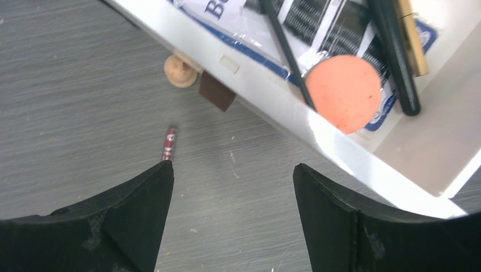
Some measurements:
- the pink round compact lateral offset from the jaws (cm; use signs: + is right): 7.1
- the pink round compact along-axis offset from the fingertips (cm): 4.6
